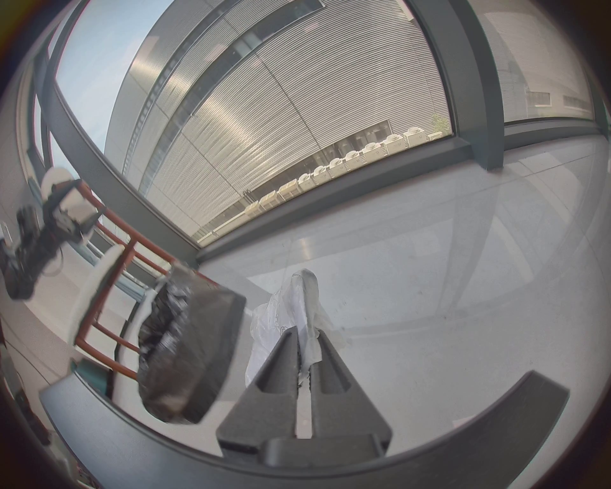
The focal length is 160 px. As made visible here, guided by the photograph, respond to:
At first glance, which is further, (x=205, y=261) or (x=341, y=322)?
(x=205, y=261)

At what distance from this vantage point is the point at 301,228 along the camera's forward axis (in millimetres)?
584

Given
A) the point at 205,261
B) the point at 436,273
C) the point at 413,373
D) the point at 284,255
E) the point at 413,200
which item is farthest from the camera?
the point at 205,261

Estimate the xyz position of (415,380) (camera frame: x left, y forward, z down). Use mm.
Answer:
(-168, 175, 208)

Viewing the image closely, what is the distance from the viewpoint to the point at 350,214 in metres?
0.490

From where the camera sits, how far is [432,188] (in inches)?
14.57

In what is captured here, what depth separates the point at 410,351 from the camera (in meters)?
0.208

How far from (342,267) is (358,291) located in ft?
0.256

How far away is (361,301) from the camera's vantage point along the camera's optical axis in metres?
0.313

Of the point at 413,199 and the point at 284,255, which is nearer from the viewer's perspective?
the point at 413,199

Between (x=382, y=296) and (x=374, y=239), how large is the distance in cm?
14.8

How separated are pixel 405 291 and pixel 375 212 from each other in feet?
0.790

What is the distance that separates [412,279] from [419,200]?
0.229 m

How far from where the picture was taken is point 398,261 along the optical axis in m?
0.317

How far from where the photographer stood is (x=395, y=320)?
253 mm

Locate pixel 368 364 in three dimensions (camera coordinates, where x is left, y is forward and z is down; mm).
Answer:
(-108, 230, 204)

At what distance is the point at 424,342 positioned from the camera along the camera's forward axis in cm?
20.3

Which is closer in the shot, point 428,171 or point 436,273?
point 436,273

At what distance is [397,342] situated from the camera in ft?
0.752

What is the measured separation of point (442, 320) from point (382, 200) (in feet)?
1.162

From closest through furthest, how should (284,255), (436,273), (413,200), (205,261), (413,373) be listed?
(413,373), (436,273), (413,200), (284,255), (205,261)

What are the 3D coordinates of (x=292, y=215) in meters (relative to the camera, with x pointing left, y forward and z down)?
(0.045, 0.594, -0.106)

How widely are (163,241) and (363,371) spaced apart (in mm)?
1307
